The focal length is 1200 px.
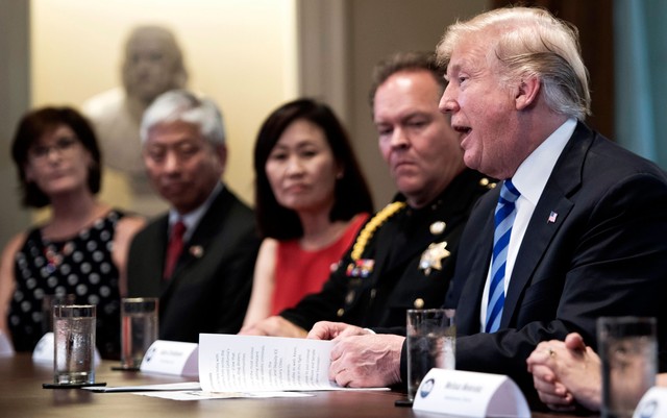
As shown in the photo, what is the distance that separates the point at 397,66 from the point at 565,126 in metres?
1.22

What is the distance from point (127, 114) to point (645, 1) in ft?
9.65

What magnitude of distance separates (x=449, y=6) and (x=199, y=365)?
12.9 ft

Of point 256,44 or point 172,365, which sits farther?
point 256,44

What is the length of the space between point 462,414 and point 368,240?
1.91 meters

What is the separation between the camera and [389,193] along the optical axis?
6.31 m

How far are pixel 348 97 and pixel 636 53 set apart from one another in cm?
172

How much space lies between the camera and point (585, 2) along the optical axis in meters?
5.07

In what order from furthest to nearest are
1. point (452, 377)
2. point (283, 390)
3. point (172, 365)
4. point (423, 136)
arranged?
1. point (423, 136)
2. point (172, 365)
3. point (283, 390)
4. point (452, 377)

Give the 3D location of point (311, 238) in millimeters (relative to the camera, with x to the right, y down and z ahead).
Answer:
(-86, 112, 4574)

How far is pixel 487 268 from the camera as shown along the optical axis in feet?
9.60

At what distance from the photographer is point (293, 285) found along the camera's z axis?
4465 millimetres

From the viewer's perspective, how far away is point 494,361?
2.41 m

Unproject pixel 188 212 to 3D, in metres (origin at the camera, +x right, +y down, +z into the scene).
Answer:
(-0.63, 0.01, 5.17)

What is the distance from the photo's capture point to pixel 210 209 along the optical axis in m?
5.08

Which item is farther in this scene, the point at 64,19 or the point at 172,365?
the point at 64,19

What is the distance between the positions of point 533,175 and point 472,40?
0.39m

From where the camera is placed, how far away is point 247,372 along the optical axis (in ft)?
8.60

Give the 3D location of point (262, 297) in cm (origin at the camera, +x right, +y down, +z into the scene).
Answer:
(-27, 34, 453)

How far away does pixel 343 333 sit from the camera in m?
2.76

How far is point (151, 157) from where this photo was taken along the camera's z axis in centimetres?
527

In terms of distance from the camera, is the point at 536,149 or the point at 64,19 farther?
the point at 64,19

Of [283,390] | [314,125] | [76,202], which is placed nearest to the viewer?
[283,390]
